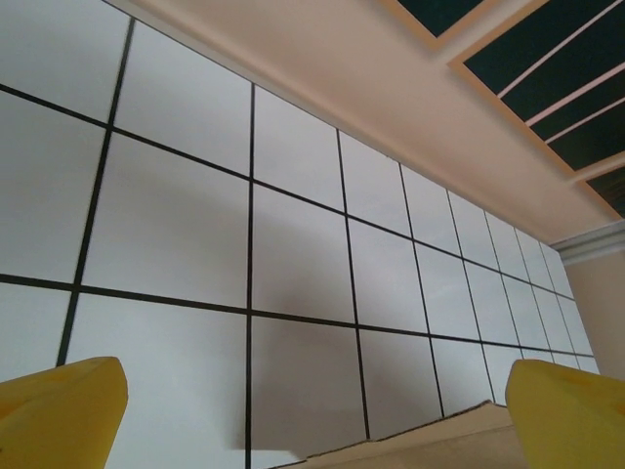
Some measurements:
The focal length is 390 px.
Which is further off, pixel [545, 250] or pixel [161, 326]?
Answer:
pixel [545, 250]
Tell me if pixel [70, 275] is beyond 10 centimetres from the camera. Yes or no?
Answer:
Yes.
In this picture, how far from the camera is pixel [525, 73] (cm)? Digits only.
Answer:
38.5
